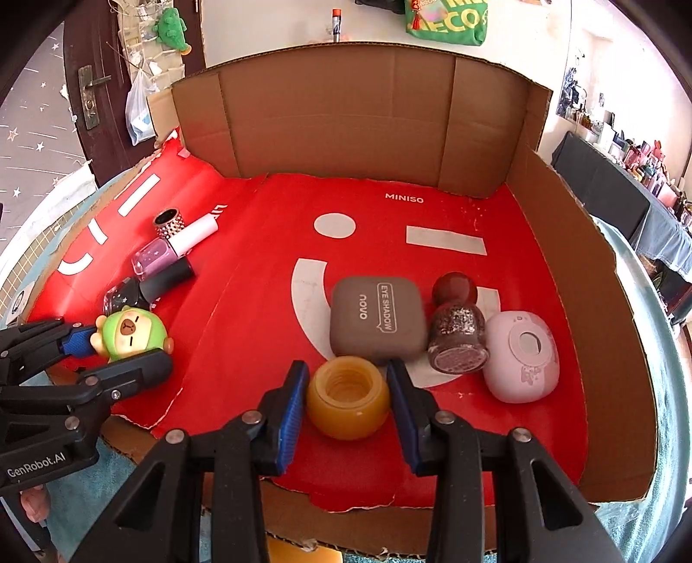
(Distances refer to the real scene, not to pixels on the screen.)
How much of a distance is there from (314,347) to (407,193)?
0.17 meters

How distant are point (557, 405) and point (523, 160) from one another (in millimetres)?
193

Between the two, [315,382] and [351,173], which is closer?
[315,382]

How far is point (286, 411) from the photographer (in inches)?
3.28

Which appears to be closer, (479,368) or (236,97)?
(479,368)

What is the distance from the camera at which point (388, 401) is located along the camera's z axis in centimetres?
10.2

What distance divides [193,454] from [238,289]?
11.4 centimetres

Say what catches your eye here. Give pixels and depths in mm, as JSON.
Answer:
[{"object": "amber jar", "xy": [348, 396], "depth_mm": 107}, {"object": "eyeshadow case", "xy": [376, 320], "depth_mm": 126}]

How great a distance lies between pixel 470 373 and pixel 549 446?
0.208 ft

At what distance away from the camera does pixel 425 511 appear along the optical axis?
0.08m

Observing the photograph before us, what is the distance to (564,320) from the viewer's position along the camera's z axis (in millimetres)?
115

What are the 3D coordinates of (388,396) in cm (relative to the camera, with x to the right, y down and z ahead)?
(1.7, 3.9, 10.3)

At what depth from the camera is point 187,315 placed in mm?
147

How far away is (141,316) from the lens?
116 millimetres

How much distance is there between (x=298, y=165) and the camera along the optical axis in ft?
0.79

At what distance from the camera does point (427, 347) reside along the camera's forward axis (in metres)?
0.12

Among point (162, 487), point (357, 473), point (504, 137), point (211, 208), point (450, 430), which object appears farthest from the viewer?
point (211, 208)

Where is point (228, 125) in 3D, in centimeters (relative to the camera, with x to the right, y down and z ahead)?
(-12.1, -17.9, 20.8)
